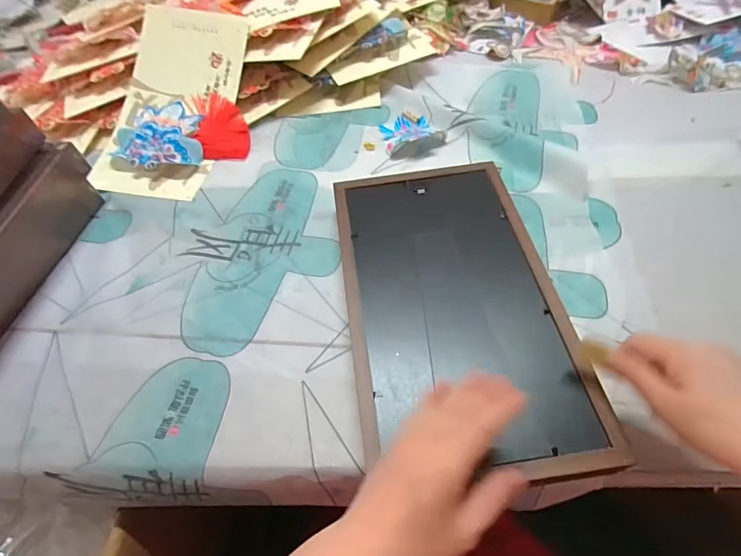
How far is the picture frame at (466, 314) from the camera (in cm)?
39.8
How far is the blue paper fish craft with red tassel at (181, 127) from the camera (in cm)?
61.2
